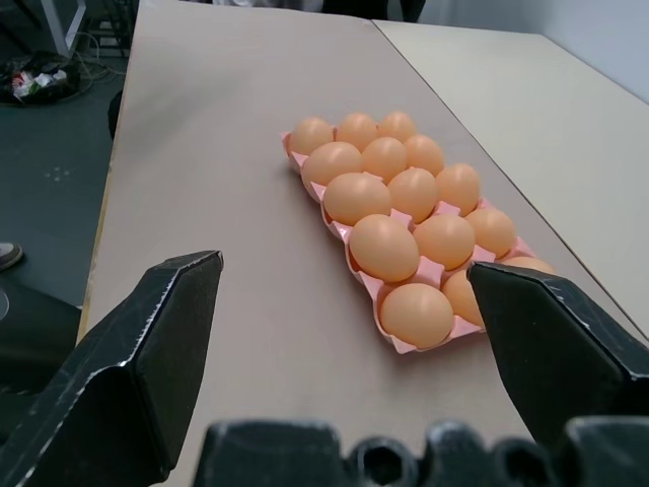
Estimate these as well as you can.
Input: Of the point at [565, 380] and the point at [325, 240], which has the smaller depth?
A. the point at [565, 380]
B. the point at [325, 240]
Output: A
Input: Depth reading at the point at [441, 157]?
A. 68.8 cm
B. 35.1 cm
C. 134.8 cm
D. 17.9 cm
Output: B
Input: Quick one: the point at [144, 234] or the point at [575, 237], which is farther out from the camera?
A. the point at [144, 234]
B. the point at [575, 237]
Output: B
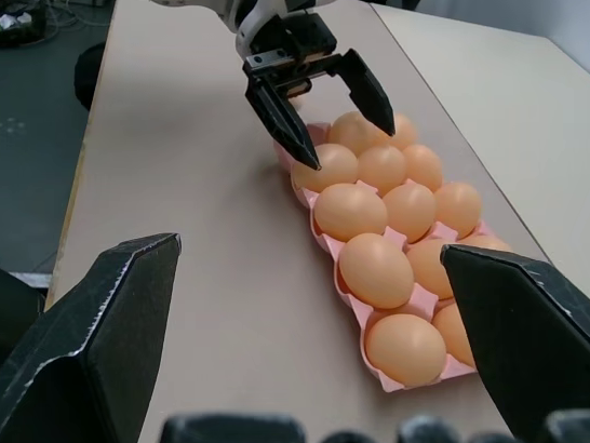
Input: Of the point at [576, 345] and the point at [454, 193], which has the smaller depth?
A. the point at [576, 345]
B. the point at [454, 193]
Output: A
Input: Depth reading at the point at [271, 297]?
A. 69.2 cm
B. 27.4 cm
C. 43.6 cm
D. 110.0 cm
Output: B
Input: Quick one: the point at [461, 176] or the point at [547, 331], which is farther out from the camera?
A. the point at [461, 176]
B. the point at [547, 331]
Output: A
